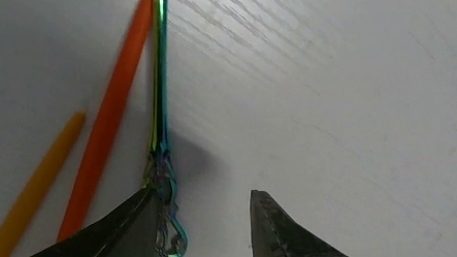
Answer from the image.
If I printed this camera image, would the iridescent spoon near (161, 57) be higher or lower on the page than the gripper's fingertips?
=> In the camera image, the iridescent spoon near (161, 57) appears higher than the gripper's fingertips.
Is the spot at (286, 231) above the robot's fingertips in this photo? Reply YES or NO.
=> NO.
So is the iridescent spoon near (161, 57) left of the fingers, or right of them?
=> Left, as far as I can tell.
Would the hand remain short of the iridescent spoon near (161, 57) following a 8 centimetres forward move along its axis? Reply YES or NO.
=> NO
